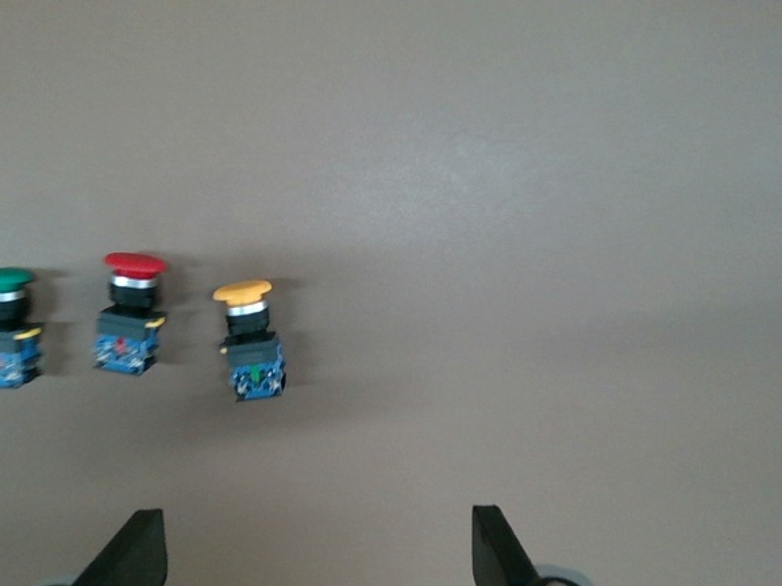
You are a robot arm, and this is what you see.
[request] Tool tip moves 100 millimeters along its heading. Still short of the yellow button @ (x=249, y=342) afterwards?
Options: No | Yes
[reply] Yes
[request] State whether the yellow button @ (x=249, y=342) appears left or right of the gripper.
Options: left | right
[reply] left
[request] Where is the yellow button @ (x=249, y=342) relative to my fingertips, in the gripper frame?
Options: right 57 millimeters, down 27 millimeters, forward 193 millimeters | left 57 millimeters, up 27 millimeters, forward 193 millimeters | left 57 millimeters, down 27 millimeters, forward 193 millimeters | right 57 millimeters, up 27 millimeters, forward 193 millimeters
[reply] left 57 millimeters, up 27 millimeters, forward 193 millimeters
